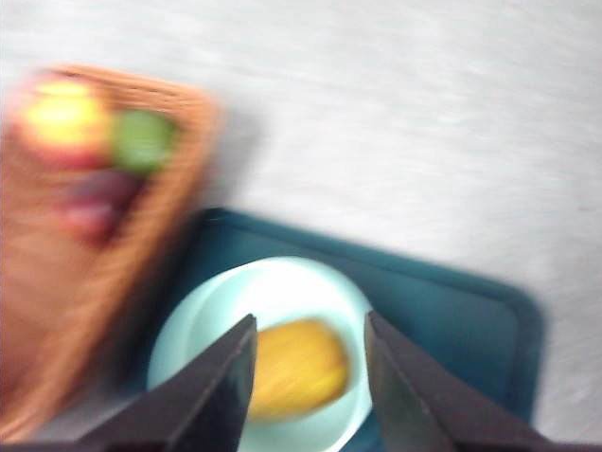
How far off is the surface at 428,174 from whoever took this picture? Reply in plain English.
The surface at 428,174 sits 33.2 cm from the camera.
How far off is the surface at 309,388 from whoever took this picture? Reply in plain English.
The surface at 309,388 sits 24.5 cm from the camera.
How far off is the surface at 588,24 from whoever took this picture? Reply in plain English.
The surface at 588,24 sits 36.6 cm from the camera.
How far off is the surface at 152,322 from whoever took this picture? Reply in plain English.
The surface at 152,322 sits 32.3 cm from the camera.
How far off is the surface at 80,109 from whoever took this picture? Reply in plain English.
The surface at 80,109 sits 34.1 cm from the camera.
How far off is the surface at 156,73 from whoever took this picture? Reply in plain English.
The surface at 156,73 sits 44.7 cm from the camera.
